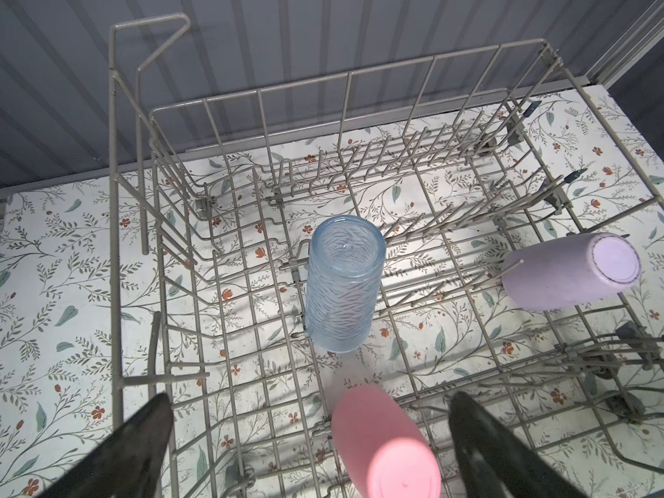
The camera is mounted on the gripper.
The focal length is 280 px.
After the wrist spins the camera half a turn around its viewing axis, where would the lavender tumbler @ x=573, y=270 be relative to the blue cup @ x=347, y=244: left or right? Answer: Left.
Which side, left or right, should the arm veer to deliberately nudge the lavender tumbler? Answer: Right.
